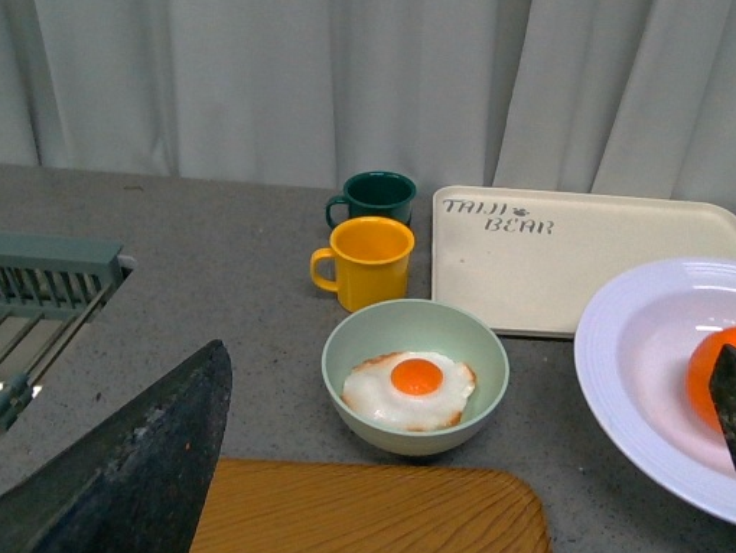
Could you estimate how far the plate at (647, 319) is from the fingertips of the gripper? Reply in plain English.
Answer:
Approximately 389 mm.
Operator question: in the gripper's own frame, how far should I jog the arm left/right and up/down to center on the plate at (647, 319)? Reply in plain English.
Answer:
Move 173 mm right and 200 mm down.
